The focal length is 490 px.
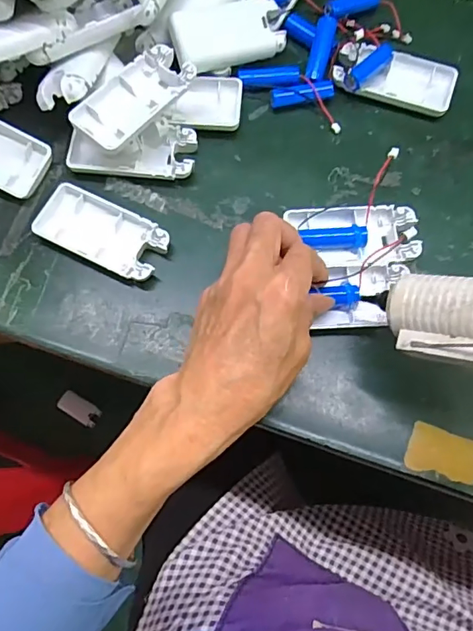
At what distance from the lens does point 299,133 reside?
1.275 ft

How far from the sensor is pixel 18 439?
3.776 feet

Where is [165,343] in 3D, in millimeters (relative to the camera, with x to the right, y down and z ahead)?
(-49, 19, 340)

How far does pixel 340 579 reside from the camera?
1.579 ft

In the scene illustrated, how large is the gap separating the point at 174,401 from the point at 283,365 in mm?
62

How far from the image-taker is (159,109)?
352 millimetres

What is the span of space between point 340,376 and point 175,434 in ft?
0.423

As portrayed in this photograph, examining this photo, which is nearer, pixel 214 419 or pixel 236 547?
pixel 214 419

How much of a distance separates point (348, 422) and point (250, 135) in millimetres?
230

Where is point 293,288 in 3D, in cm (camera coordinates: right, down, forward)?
(3.0, -1.4, 26.5)

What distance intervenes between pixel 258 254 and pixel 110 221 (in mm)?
137

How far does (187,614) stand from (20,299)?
0.274m

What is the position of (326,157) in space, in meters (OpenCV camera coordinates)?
(0.070, -0.123, 0.384)

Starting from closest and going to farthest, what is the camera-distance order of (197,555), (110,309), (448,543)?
1. (110,309)
2. (197,555)
3. (448,543)

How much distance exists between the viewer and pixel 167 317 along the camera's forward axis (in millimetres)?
345

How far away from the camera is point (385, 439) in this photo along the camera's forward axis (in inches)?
12.65

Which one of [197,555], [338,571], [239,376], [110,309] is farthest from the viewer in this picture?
[338,571]

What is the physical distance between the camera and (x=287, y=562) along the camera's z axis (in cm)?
45.4

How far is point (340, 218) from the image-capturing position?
36.3cm

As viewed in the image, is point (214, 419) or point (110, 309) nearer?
point (214, 419)

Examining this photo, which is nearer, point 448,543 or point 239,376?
point 239,376

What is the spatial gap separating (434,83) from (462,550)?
49.0cm

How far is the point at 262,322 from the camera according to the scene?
26.2 cm
